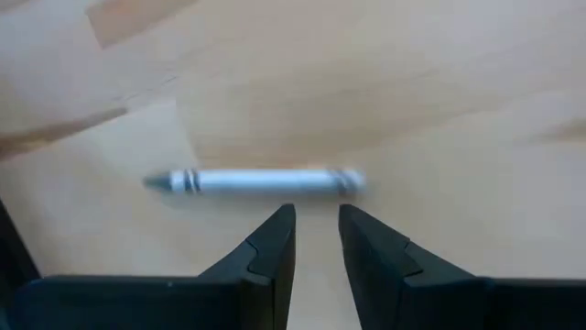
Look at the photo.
Is the gap between the camera and the grey crayon at (256, 181) smaller than 9 cm?
no
Please estimate how far the point at (244, 86) lies from the grey crayon at (256, 181).
roughly 3.8 cm
From where this photo was taken, how far away is the point at (131, 104)?
roughly 12.5 cm
Estimate depth: the point at (532, 37).
roughly 9.8 cm
Is the point at (213, 206) less than 5.6 cm from the camera?
no
